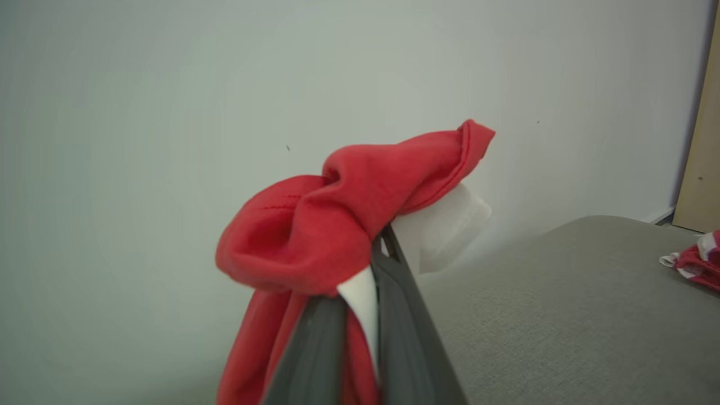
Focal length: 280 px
Question: I need the actual distance from point x=129, y=225 to point x=553, y=336, not the on-screen one. Report lengths in centimetres. A rough figure will do.
Answer: 55

Question: Find the depth of point x=599, y=202. Report lengths in centimetres. A rough figure will do.
Answer: 73

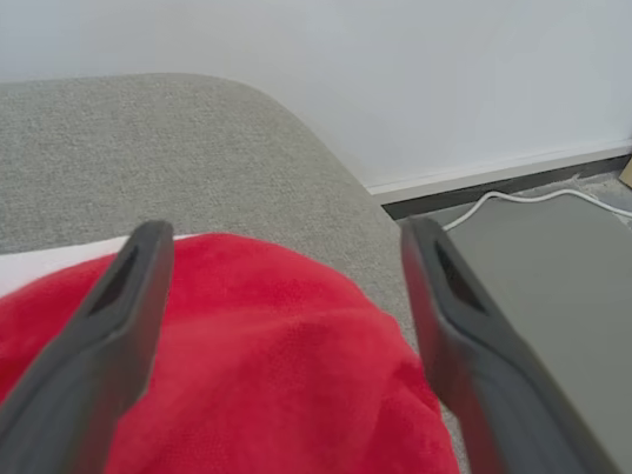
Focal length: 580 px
Question: I need the actual distance from point x=164, y=127 to point x=138, y=153, not the on-screen one. Report lengths in centimetres. A rough figure will do.
Answer: 4

Question: Find the depth of point x=86, y=172. Report lengths in centimetres. A rough figure will do.
Answer: 27

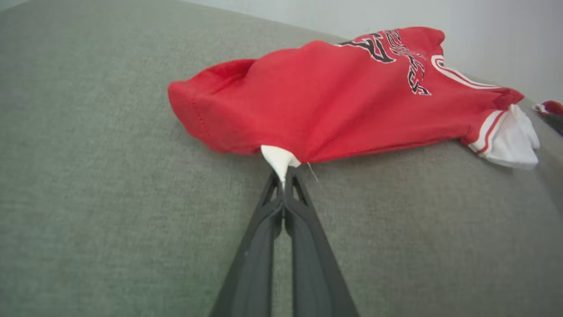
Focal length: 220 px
Question: I need the actual distance from point x=96, y=100 to point x=89, y=240, not the on-screen one. Report lengths in centimetres. A rough figure will do.
Answer: 10

Question: Find the depth of point x=341, y=212. Report lengths in centimetres. A rough figure will do.
Answer: 14

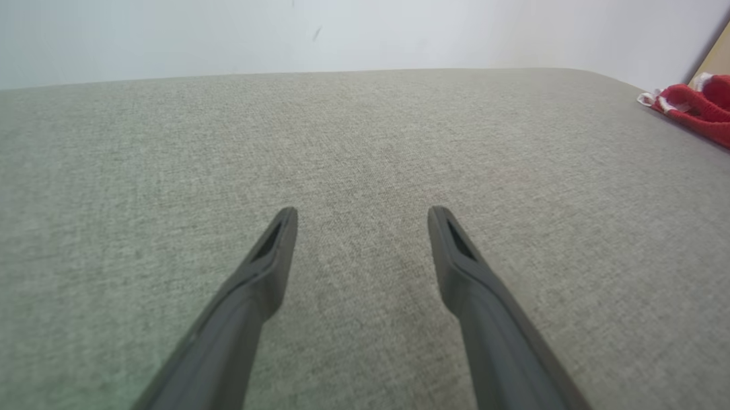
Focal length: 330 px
Question: I need the actual distance from point x=83, y=16 to point x=449, y=33, not the on-screen one. Report lengths in centimetres. A rough figure will do.
Answer: 49

Question: Find the depth of point x=403, y=42. Report lengths in centimetres. A rough figure will do.
Answer: 51

